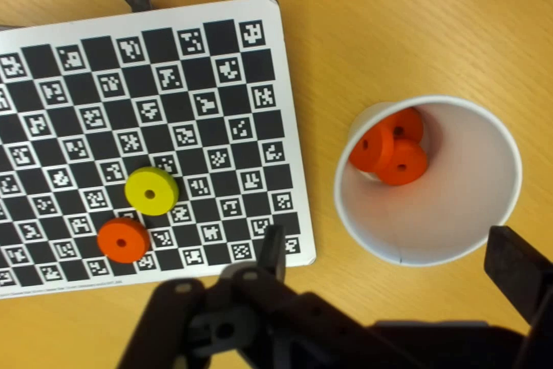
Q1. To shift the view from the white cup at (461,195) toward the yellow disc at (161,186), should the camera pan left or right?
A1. Left

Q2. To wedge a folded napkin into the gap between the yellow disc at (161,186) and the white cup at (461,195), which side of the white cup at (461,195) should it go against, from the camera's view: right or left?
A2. Left

